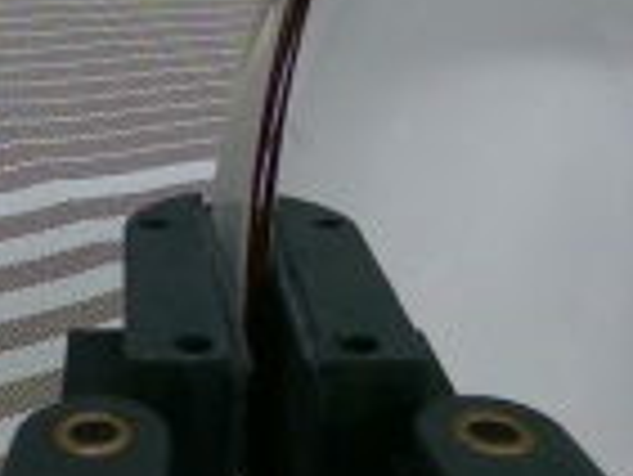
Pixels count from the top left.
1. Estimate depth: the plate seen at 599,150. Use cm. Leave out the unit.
19.7
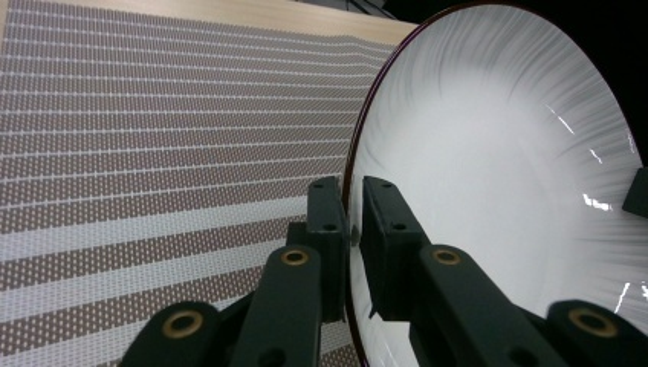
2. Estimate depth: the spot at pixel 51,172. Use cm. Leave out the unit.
15.0
